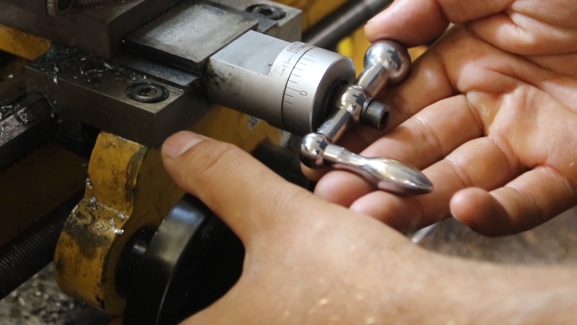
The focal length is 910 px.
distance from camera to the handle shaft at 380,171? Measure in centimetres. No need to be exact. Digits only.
36
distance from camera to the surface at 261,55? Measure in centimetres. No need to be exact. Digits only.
39
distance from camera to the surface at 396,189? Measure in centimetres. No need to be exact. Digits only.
36
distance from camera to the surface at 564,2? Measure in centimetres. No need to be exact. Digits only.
43
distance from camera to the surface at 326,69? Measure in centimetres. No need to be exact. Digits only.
38
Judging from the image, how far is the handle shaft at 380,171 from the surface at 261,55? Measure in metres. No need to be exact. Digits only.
0.08
